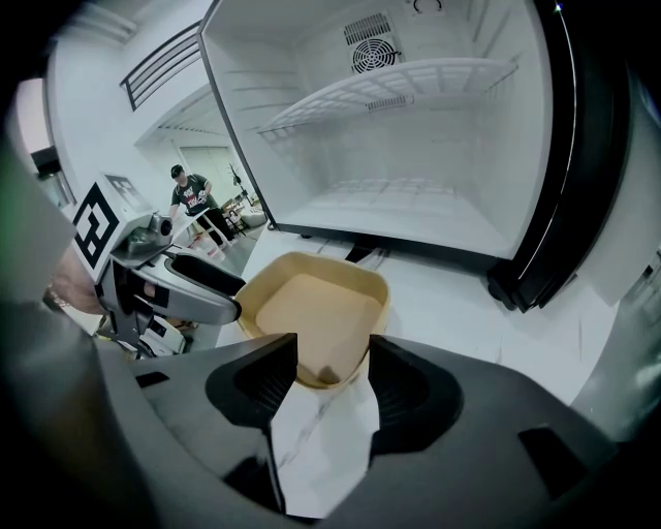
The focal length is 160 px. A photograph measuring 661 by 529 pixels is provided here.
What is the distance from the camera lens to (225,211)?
329.1 cm

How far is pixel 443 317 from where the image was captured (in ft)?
0.461

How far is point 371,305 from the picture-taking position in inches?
5.53

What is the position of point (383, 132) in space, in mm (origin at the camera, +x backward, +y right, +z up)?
(-256, 103, 257)

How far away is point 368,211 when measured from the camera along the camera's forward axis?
0.222 metres

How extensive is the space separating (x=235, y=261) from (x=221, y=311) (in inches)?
97.35

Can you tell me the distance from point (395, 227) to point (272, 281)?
16.6cm

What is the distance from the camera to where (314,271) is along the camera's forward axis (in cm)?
18.1

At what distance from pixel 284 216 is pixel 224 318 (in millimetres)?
240

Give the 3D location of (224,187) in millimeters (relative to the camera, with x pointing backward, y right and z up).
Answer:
(-3879, -3241, 2160)

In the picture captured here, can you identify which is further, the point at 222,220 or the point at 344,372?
the point at 222,220

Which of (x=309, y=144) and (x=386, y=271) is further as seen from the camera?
(x=309, y=144)

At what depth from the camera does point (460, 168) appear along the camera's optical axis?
21.4cm

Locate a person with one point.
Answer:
(190, 196)

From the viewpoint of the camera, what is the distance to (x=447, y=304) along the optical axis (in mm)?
148

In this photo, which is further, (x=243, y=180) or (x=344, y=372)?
(x=243, y=180)

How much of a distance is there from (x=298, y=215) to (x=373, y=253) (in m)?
0.159

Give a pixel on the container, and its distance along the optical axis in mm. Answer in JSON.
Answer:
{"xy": [316, 309], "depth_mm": 154}

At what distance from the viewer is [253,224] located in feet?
10.751
